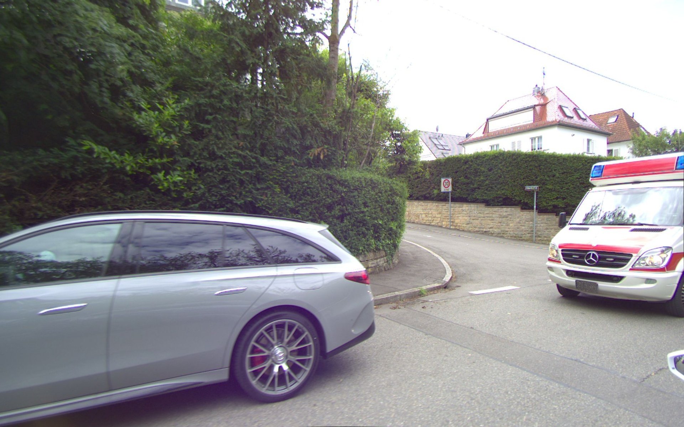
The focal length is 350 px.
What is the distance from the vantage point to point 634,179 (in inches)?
274

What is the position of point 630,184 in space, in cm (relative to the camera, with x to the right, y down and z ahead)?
(519, -56, 638)

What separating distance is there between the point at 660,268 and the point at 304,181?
6.23 metres

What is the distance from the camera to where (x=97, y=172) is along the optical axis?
17.3ft

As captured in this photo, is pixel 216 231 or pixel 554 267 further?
pixel 554 267

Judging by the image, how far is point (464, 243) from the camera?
50.0ft

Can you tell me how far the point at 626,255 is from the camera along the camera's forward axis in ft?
17.3

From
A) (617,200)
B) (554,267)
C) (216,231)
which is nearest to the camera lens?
(216,231)

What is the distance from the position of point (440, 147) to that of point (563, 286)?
47198mm

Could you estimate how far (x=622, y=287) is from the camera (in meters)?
5.15

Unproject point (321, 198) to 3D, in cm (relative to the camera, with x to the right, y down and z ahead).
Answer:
(-48, -35, 713)

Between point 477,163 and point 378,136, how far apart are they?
1268 centimetres

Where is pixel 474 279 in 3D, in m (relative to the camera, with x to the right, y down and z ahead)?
(3.23, 1.51, 8.70)

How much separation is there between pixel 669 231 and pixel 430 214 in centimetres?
1808

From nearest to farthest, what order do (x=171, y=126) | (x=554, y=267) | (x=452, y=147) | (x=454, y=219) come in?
(x=171, y=126)
(x=554, y=267)
(x=454, y=219)
(x=452, y=147)

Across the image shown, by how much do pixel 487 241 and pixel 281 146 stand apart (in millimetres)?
12936

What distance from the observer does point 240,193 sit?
6206 millimetres

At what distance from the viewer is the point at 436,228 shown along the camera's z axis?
72.0ft

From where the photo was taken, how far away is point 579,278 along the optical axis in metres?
6.13

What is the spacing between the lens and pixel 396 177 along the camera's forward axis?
10.1m

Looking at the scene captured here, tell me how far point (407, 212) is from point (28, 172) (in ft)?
73.7

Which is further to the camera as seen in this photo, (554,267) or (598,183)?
(598,183)

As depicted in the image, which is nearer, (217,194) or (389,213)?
(217,194)
